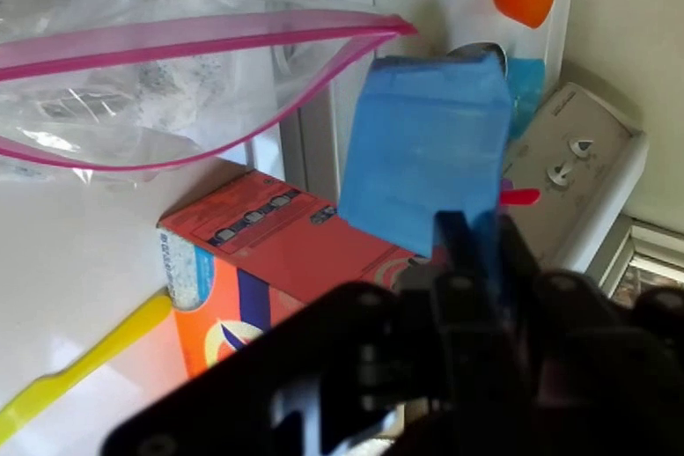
the seemingly laden blue scoop grip opening: 0.045 metres
the seemingly laden blue scoop distance from viewpoint: 0.182 metres
